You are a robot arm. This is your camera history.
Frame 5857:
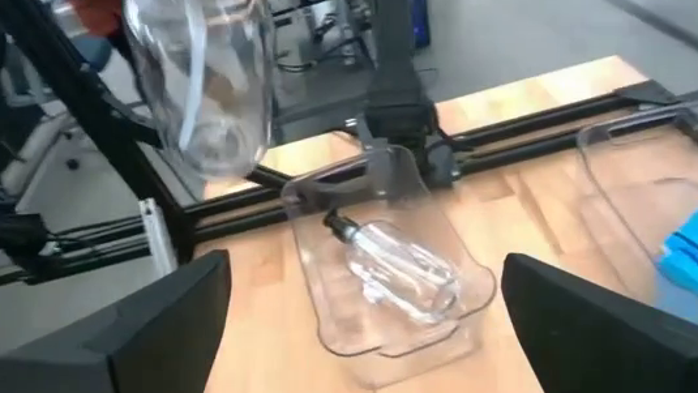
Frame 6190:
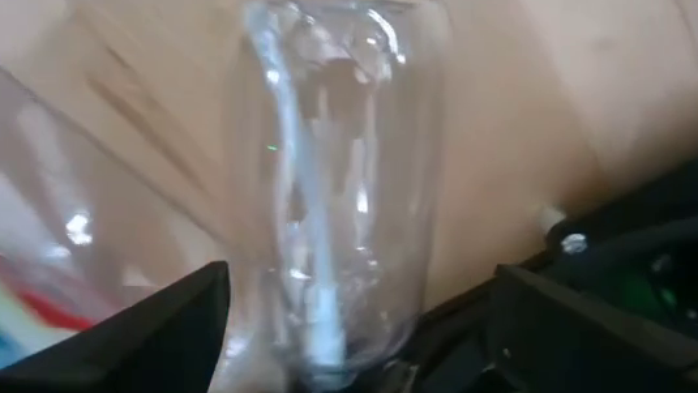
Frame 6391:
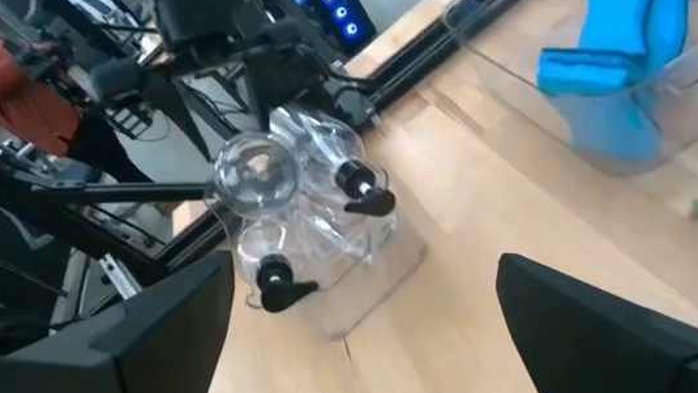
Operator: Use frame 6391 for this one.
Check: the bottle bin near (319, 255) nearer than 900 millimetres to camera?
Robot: Yes.
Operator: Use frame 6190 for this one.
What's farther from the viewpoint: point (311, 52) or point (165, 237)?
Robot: Point (165, 237).
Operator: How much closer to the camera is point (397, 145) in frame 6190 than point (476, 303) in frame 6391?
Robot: 218 millimetres.
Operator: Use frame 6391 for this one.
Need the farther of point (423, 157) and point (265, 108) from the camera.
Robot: Point (423, 157).
